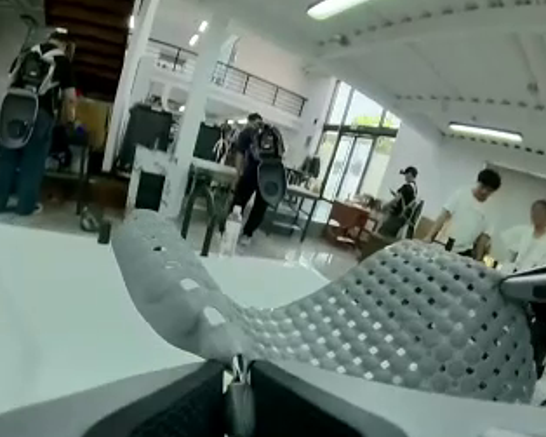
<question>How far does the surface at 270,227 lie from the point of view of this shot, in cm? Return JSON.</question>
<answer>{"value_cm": 392.7}</answer>
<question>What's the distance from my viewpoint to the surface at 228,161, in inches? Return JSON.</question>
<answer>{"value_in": 133.6}</answer>
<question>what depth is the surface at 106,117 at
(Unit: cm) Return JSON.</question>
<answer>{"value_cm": 251.1}</answer>
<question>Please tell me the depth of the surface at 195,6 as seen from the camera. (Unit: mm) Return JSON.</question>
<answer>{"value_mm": 2491}</answer>
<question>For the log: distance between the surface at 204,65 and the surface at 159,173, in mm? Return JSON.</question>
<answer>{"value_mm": 1431}</answer>
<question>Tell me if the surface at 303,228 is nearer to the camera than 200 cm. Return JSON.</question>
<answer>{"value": false}</answer>
